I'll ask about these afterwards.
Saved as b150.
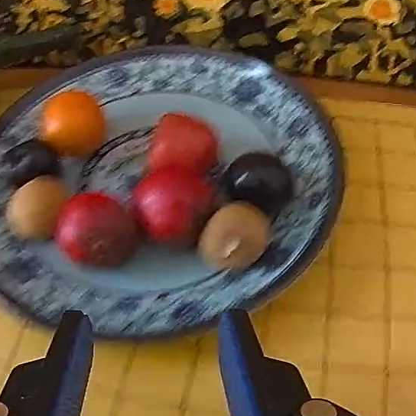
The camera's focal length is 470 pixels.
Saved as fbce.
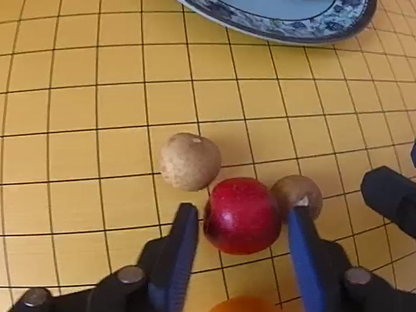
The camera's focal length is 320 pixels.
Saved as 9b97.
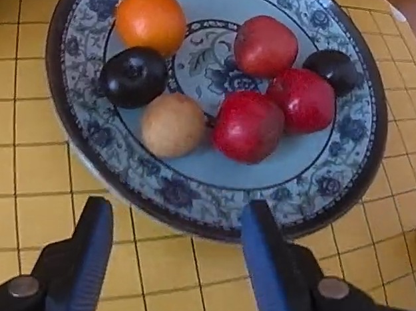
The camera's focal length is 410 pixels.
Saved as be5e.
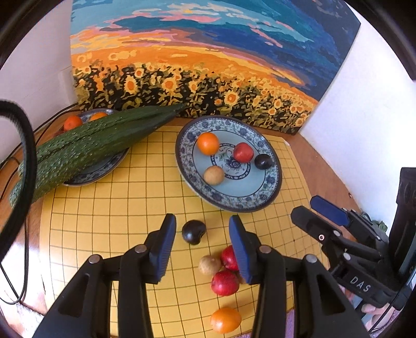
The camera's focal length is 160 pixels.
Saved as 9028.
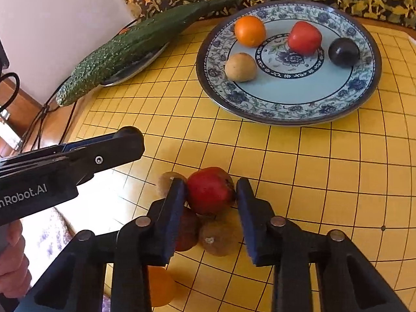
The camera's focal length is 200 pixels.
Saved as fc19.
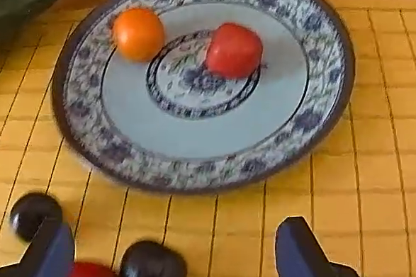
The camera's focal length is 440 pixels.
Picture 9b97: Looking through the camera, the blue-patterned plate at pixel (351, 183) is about 17.6 centimetres away.
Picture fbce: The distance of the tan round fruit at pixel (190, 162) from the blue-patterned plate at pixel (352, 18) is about 14.5 centimetres.
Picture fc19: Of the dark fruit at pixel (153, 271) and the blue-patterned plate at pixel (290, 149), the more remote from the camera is the blue-patterned plate.
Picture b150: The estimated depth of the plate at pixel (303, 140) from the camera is 21.0 centimetres.
